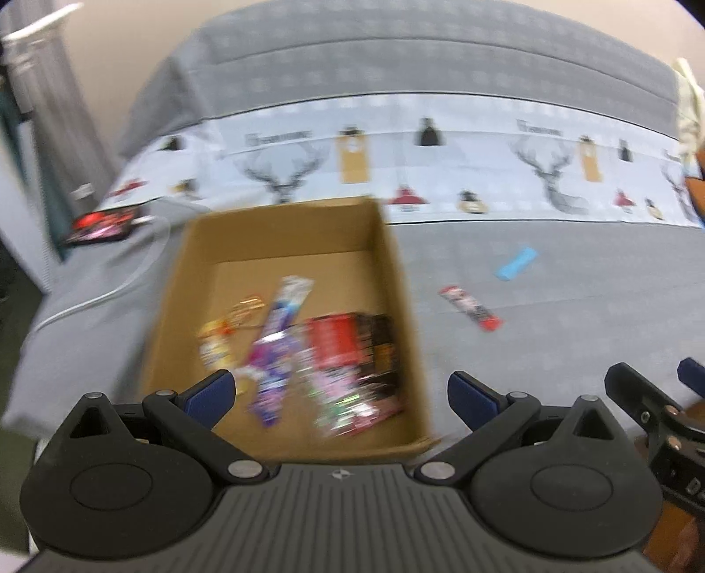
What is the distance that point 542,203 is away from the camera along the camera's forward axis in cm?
60.6

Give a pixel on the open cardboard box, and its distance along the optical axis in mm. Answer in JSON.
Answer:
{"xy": [282, 229], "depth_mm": 473}

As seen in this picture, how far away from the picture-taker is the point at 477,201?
616 mm

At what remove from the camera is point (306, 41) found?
1.679 feet

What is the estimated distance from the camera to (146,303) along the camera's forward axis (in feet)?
1.183

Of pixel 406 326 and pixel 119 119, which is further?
pixel 119 119

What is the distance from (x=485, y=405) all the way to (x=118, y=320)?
391 millimetres

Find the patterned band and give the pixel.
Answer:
[440, 154]

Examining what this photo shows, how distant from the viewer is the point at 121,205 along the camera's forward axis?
1.387ft

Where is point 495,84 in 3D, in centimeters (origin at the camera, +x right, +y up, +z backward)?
(33.3, 46.3, -55.8)

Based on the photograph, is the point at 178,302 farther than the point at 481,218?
No

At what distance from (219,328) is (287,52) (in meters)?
0.548

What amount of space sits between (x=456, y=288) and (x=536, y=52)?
2.006 ft

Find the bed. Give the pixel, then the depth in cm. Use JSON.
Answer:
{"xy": [550, 273], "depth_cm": 49.3}

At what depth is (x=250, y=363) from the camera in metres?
0.391

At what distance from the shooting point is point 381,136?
0.621m

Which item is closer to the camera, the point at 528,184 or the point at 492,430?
the point at 492,430

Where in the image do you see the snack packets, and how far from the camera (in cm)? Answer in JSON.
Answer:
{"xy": [308, 352], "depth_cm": 37.5}

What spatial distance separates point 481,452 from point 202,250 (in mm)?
475

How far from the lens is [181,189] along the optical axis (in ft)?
1.579

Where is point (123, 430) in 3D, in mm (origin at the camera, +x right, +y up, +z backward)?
(-58, -35, -65)
